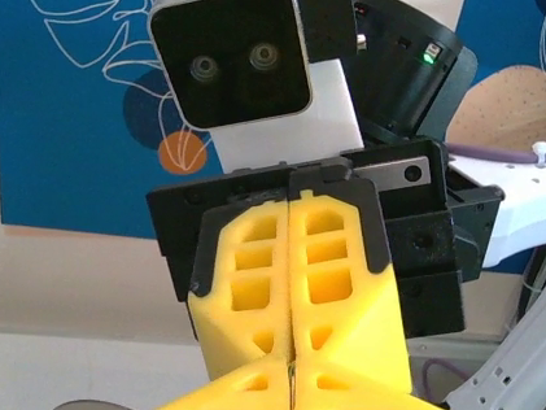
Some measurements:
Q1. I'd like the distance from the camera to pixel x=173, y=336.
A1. 0.769m.

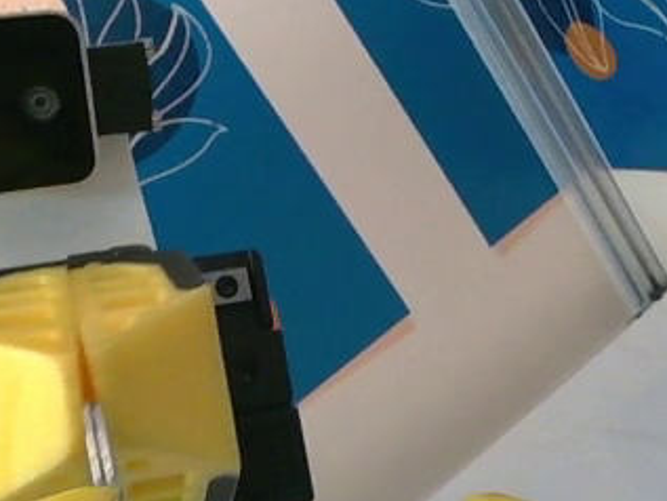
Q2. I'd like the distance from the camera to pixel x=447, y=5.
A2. 0.815m.

